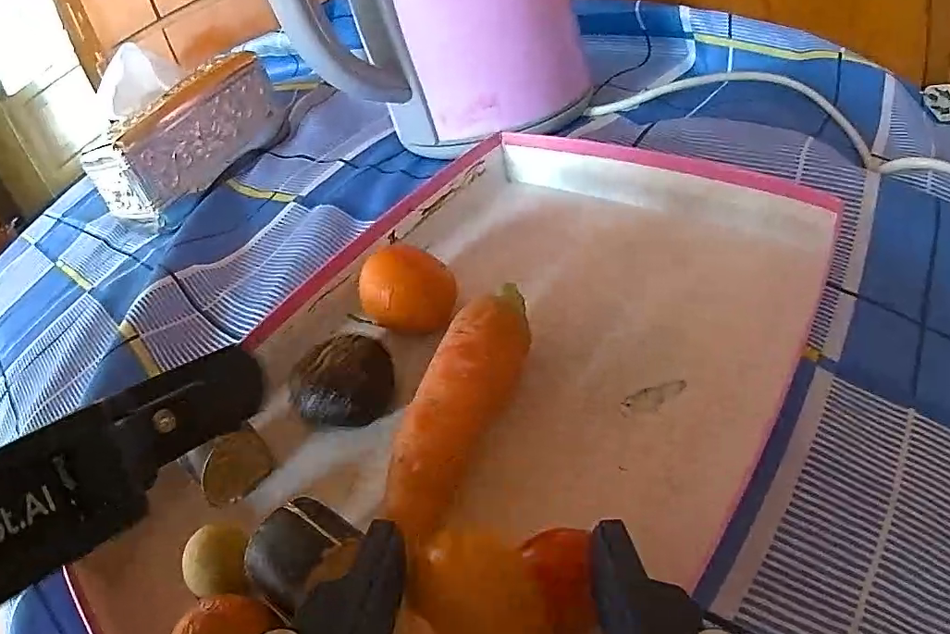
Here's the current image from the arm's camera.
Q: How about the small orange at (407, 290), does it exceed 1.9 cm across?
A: yep
